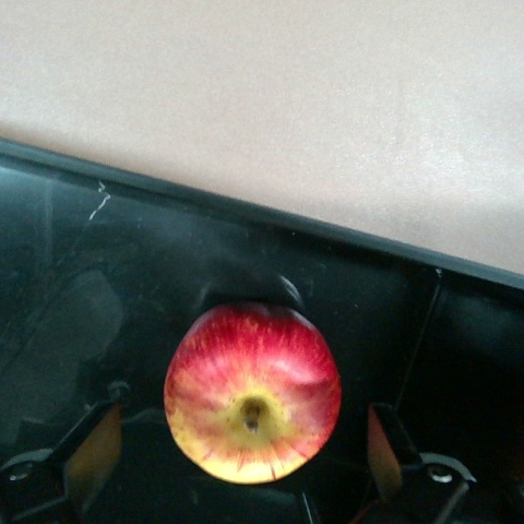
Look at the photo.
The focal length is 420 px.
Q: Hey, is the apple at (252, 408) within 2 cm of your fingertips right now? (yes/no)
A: yes
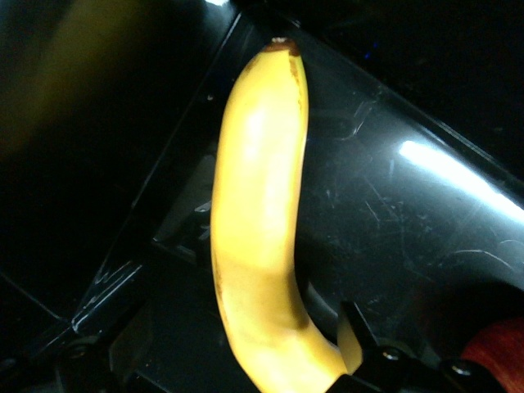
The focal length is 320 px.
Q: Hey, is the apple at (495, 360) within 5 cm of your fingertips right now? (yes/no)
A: no
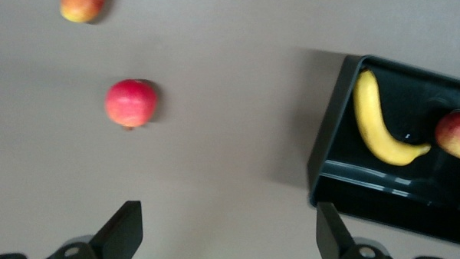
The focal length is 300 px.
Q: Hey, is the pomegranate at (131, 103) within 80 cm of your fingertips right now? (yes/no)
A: yes
